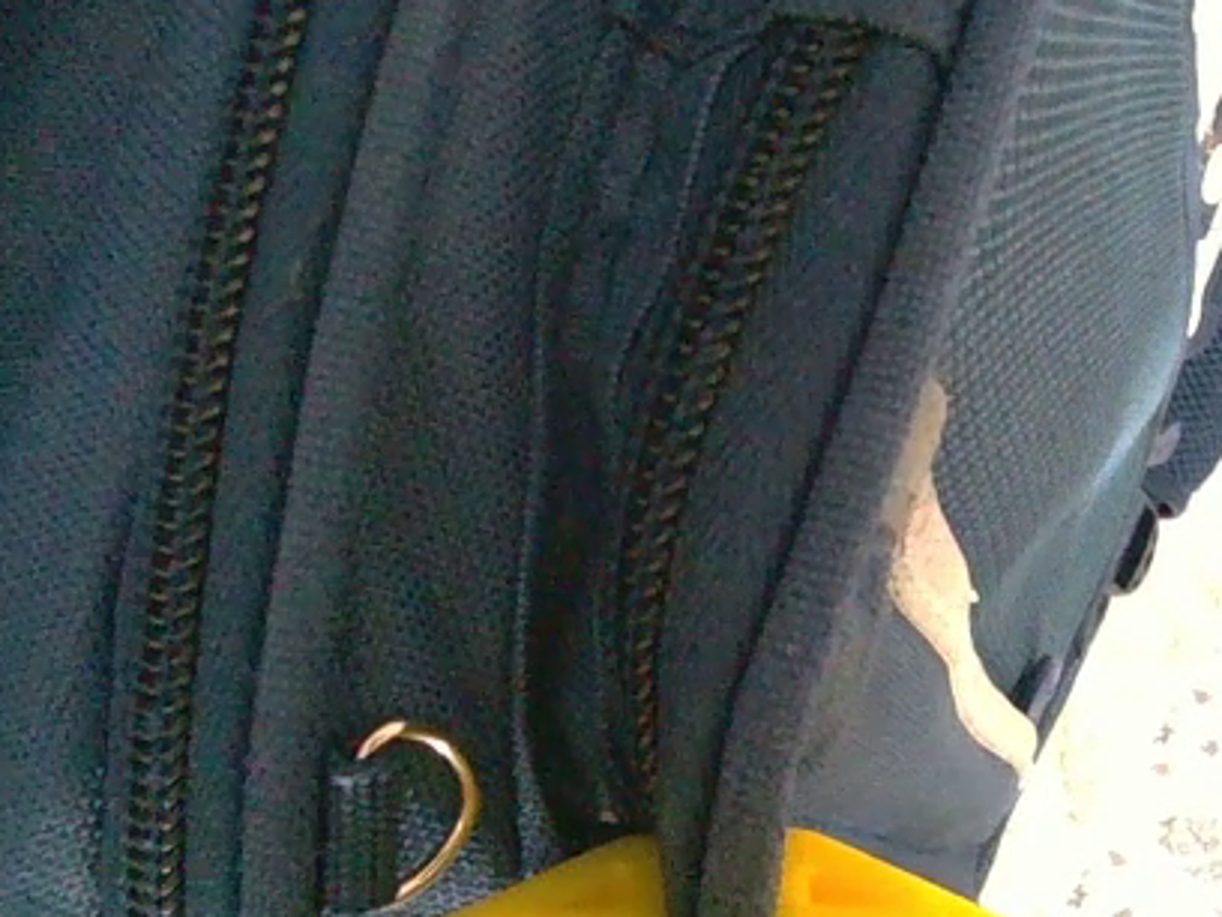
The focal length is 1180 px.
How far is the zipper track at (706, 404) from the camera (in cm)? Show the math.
True span ~ 4.5 cm
Endpoints: (625, 686), (817, 21)
Span in the image = sqrt((817 - 625)**2 + (686 - 21)**2) = 692 px
Distance = focal length * true span / span in the image = 1180 * 4.5 / 692 = 7.7 cm
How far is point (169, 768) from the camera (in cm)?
8.7
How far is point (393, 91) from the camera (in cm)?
7.8
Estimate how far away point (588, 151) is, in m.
0.083
